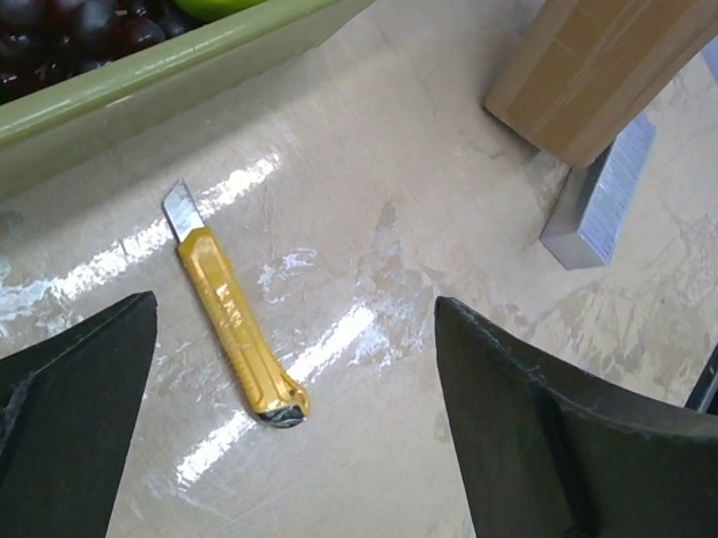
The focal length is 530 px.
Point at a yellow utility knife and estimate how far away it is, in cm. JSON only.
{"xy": [279, 403], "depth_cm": 30.1}
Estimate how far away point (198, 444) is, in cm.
29.0
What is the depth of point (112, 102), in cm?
14.2
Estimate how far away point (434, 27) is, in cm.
43.7
